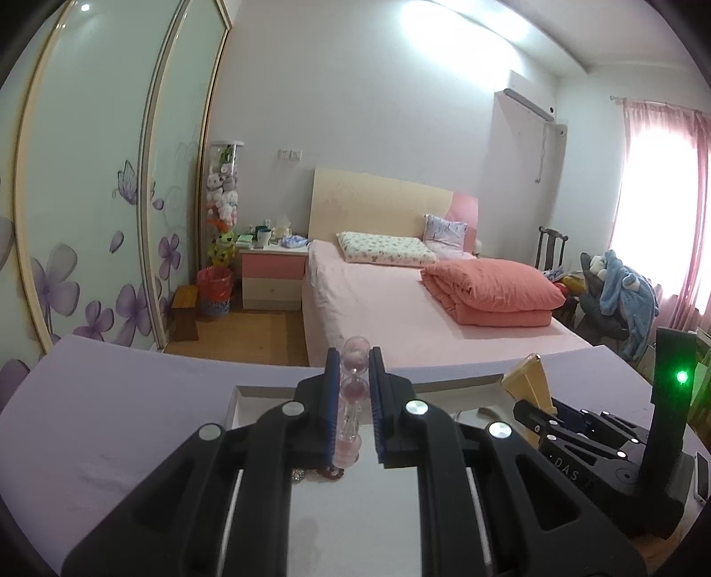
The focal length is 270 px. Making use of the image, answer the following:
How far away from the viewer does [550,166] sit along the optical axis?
7.649 ft

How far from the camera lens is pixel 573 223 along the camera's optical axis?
215.6 centimetres

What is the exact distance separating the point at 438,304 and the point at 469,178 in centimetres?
152.4

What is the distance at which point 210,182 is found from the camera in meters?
1.59

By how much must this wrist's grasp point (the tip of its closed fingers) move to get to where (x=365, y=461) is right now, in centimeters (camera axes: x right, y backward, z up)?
(1.1, -8.6, -12.4)

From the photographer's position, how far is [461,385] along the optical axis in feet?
0.99

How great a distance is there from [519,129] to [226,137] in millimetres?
2767

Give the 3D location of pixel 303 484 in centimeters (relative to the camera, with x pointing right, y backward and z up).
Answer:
(-4.3, -18.5, -16.4)

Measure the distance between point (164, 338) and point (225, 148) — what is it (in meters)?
1.33

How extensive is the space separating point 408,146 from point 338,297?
1510 mm

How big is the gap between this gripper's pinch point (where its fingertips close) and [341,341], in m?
0.84

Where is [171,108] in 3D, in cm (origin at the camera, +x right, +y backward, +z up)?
(-100.0, -98.5, 99.7)

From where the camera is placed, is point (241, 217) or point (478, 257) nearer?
point (241, 217)

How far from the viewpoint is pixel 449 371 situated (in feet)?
1.16

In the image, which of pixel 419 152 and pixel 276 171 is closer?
pixel 276 171

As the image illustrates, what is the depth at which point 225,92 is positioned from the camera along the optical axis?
1.50m

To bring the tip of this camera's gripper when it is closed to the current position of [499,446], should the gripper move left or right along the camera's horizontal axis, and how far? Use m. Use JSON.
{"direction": "right", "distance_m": 0.040}

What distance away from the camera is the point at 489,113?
6.520 ft

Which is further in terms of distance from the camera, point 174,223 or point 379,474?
point 174,223

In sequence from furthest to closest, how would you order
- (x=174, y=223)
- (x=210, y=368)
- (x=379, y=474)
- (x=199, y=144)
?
(x=199, y=144) → (x=174, y=223) → (x=210, y=368) → (x=379, y=474)

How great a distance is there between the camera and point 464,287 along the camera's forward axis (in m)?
1.17

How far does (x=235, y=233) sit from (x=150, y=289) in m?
0.91

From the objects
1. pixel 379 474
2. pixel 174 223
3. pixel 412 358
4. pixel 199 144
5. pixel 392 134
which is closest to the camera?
pixel 379 474

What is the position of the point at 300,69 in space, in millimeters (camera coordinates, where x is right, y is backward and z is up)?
(-417, -1570, 1703)

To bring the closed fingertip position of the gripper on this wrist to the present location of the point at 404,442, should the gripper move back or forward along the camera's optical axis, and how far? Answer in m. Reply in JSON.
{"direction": "back", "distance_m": 0.063}

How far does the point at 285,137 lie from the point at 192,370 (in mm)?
1969

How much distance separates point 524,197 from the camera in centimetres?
241.1
